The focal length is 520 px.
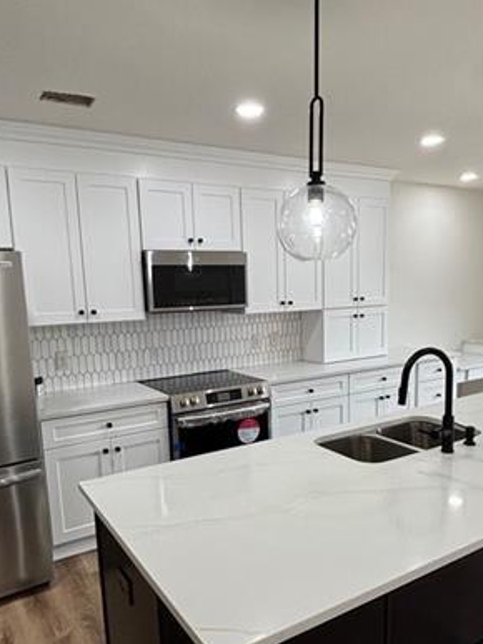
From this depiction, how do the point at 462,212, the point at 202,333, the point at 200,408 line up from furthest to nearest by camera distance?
the point at 462,212, the point at 202,333, the point at 200,408

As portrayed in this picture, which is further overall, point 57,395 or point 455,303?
point 455,303

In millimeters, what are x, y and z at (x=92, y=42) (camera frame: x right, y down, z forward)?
(-562, -1047, 2090)

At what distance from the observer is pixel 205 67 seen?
234 centimetres

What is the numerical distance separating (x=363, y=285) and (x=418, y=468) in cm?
275

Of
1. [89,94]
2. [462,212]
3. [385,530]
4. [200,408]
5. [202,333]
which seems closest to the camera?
[385,530]

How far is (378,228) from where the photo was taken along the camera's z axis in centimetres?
448

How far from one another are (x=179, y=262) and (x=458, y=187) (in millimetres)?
3464

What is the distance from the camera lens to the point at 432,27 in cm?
199

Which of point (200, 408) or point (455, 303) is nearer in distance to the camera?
point (200, 408)

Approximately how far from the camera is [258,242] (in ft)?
12.7

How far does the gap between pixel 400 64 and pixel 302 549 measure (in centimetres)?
206

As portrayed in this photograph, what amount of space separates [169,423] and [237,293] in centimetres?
106

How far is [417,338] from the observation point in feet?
17.4

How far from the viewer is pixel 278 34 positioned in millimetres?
2028

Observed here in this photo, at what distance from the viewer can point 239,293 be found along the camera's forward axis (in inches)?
146

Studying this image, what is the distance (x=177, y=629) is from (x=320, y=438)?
1.10 m

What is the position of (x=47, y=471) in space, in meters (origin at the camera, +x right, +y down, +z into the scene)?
(-1.10, 0.87, 2.88)

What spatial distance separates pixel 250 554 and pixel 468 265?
17.0ft

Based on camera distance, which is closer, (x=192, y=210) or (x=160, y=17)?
(x=160, y=17)

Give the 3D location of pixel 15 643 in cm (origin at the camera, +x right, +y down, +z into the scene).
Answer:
(-104, 150, 228)

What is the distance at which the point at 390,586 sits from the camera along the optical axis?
43.6 inches

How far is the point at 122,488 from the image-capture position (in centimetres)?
173
